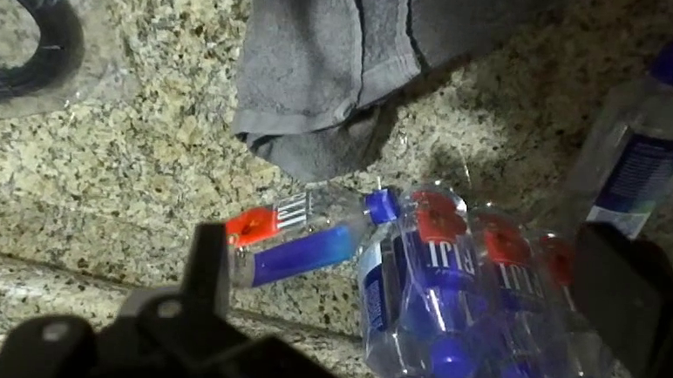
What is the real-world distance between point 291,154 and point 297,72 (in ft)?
0.30

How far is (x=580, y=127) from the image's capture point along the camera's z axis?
0.57 meters

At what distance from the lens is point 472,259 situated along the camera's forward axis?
550 millimetres

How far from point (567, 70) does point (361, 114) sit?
0.639ft

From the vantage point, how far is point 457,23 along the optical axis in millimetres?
422

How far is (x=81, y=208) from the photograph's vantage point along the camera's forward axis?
627 mm

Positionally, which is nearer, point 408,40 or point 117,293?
point 408,40

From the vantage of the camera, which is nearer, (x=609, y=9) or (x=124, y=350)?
(x=124, y=350)

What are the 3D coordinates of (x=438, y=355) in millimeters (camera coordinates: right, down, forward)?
(78, 129, 501)

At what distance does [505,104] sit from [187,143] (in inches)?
11.09

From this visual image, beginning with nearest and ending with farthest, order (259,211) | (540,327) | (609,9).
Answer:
(609,9), (540,327), (259,211)

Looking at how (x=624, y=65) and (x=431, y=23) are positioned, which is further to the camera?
(x=624, y=65)

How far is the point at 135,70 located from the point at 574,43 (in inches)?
14.05

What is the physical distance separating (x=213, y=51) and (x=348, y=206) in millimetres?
186

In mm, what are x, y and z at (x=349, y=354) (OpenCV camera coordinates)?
(11, 158, 610)

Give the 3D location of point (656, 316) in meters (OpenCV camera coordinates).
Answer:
(0.063, 0.025, 0.131)

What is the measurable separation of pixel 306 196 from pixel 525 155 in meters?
0.20

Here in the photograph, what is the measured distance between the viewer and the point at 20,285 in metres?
0.53

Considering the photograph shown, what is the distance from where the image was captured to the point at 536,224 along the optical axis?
63.9 cm

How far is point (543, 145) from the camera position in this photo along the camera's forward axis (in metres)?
0.59

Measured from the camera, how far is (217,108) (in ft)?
1.81

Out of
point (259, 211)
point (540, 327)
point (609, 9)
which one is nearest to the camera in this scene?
point (609, 9)

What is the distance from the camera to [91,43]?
50.7 cm
